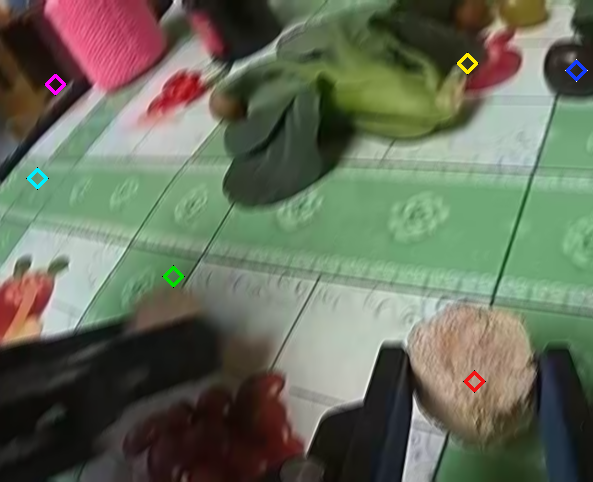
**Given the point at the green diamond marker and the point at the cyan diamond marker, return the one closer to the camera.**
The point at the green diamond marker is nearer.

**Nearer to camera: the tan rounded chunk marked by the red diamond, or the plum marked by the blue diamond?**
The tan rounded chunk.

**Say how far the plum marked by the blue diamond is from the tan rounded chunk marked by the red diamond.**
About 164 mm apart.

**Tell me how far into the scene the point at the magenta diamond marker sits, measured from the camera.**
The point at the magenta diamond marker sits about 2040 mm away.

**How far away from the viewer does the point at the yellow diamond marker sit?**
Depth: 253 mm.

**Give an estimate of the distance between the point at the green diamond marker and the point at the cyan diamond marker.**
roughly 246 mm

